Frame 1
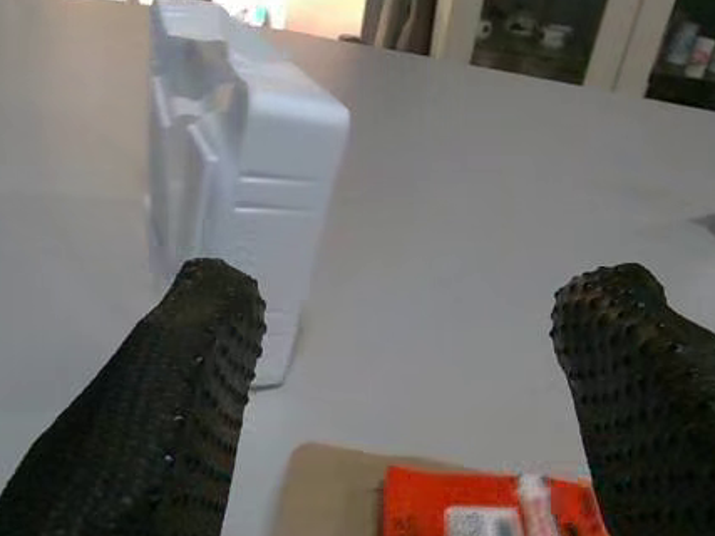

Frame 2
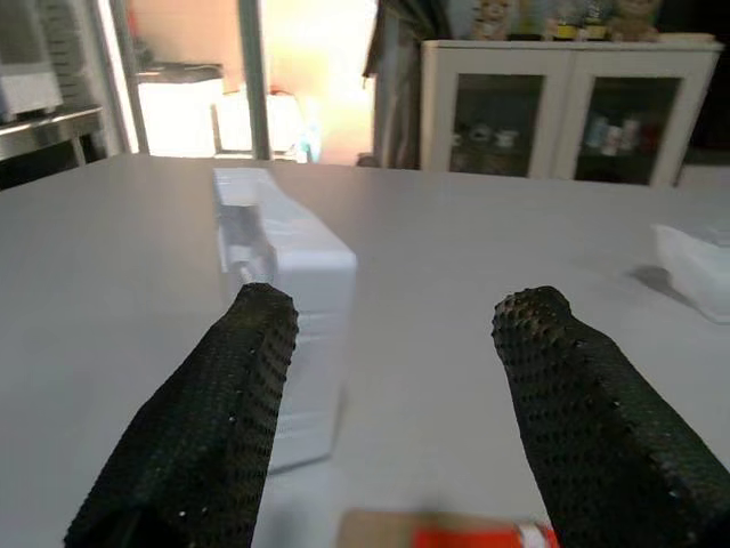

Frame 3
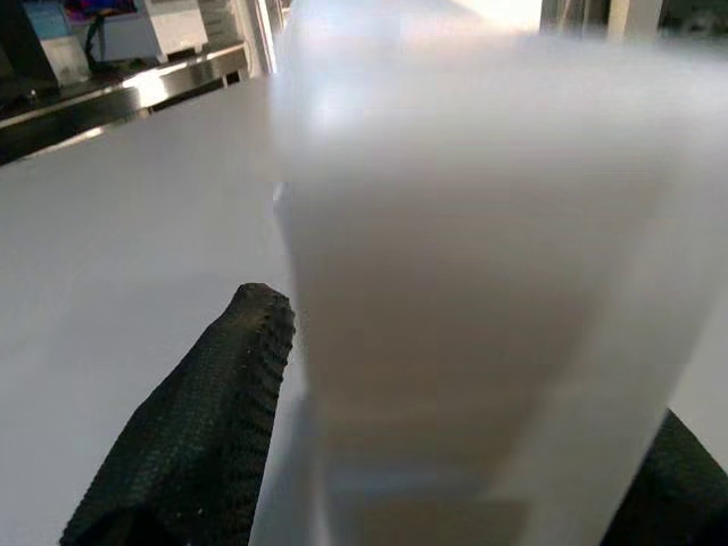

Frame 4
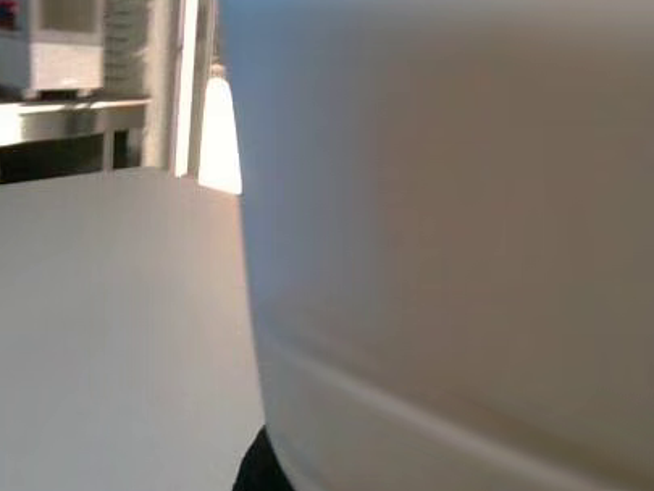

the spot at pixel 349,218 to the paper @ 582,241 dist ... 4 cm
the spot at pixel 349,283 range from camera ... 7 cm
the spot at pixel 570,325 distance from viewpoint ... 7 cm
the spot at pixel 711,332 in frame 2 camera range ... 30 cm
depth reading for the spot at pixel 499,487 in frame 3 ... 6 cm
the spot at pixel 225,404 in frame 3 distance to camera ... 6 cm
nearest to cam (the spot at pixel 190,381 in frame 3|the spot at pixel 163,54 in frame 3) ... The spot at pixel 190,381 in frame 3
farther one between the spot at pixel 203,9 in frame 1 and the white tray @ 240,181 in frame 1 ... The spot at pixel 203,9 in frame 1
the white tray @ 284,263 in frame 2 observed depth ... 16 cm
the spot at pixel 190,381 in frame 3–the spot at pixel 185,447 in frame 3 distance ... 1 cm
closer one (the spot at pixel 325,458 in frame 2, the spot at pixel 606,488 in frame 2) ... The spot at pixel 606,488 in frame 2
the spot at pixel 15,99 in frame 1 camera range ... 44 cm
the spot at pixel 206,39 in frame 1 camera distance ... 23 cm
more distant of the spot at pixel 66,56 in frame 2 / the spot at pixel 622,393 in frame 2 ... The spot at pixel 66,56 in frame 2
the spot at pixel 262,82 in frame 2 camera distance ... 159 cm
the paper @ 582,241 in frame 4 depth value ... 6 cm
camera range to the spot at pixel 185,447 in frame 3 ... 6 cm
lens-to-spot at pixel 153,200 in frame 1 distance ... 30 cm
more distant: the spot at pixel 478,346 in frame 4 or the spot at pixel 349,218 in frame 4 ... The spot at pixel 349,218 in frame 4
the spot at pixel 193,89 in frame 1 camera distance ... 24 cm
